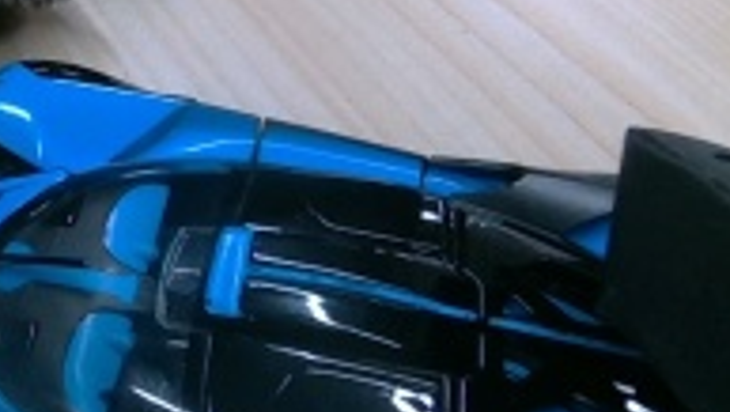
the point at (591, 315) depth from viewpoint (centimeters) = 9.3
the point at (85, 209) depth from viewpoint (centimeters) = 10.5
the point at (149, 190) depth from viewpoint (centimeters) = 10.8
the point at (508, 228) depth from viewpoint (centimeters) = 10.0
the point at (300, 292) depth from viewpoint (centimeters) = 9.8
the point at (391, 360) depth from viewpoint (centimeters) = 9.0
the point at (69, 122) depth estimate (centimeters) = 11.1
